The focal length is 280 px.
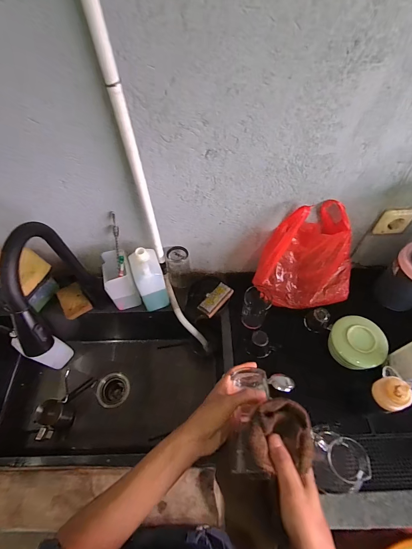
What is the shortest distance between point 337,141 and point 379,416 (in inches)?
24.30

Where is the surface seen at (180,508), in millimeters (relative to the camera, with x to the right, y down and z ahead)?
(-53, 488, 581)

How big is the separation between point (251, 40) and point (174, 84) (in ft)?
0.406

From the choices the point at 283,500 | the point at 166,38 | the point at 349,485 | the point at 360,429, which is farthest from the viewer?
the point at 360,429

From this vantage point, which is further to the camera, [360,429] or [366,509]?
[360,429]

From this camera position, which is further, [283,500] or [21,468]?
[21,468]

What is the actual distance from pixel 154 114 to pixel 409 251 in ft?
2.212

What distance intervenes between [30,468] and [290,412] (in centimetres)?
60.7

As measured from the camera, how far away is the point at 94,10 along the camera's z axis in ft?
1.102

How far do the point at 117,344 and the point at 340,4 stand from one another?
105.8 cm

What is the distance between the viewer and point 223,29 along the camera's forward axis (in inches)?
14.43

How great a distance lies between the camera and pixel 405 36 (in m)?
0.378

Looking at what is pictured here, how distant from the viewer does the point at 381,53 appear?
39.3 cm

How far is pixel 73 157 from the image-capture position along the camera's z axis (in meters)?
0.541

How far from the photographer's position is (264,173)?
0.567 metres

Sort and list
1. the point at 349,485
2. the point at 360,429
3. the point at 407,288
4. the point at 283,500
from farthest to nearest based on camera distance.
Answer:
the point at 407,288, the point at 360,429, the point at 349,485, the point at 283,500

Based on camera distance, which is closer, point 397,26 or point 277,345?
point 397,26

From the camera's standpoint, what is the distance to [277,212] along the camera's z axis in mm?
664

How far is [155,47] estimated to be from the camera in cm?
38.4

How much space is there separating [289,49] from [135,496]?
674mm

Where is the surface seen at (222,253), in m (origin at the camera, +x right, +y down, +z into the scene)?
(0.047, -0.061, 0.798)

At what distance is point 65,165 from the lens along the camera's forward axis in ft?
1.813

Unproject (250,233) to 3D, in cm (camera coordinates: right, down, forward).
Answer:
(11.8, -11.0, 73.5)
